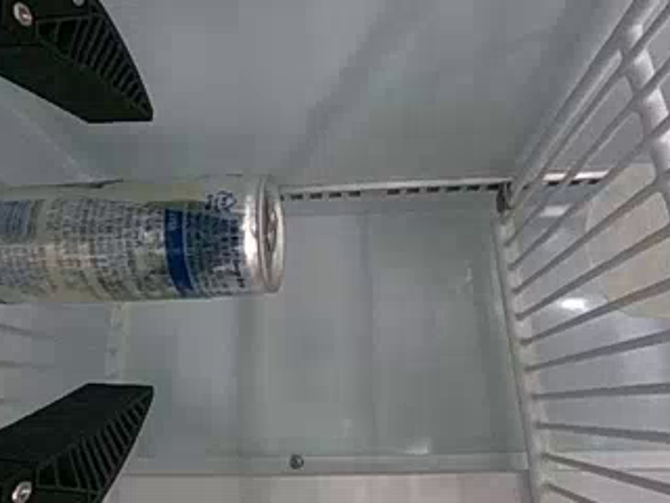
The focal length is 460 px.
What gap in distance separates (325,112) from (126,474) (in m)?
0.274

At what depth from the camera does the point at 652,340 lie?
6.67 inches

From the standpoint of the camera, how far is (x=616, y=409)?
1.037 feet

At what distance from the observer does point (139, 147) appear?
0.270 metres

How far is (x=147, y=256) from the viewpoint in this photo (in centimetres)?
17.5

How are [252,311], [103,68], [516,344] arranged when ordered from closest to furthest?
[103,68], [516,344], [252,311]

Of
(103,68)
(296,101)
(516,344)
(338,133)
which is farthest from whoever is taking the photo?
(516,344)

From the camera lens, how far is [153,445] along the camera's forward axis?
1.041ft

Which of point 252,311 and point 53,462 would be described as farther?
point 252,311

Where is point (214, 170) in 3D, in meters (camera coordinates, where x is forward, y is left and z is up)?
(0.301, 0.080, 0.054)

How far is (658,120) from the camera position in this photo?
6.47 inches

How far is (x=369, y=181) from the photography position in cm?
32.1

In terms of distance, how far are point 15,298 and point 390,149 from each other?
0.698 ft

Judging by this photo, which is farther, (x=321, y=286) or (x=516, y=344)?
(x=321, y=286)

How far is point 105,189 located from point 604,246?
31.2 centimetres

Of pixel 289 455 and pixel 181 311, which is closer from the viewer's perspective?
pixel 289 455

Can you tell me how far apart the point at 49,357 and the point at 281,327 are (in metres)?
0.151

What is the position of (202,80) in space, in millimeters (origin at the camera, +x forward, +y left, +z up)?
(218, 65, 83)

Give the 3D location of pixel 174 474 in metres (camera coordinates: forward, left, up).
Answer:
(0.307, 0.110, -0.153)

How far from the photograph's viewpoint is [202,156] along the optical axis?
0.929 feet

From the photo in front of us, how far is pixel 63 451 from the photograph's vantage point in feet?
0.367

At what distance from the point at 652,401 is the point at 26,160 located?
1.385 ft

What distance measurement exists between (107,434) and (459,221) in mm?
288
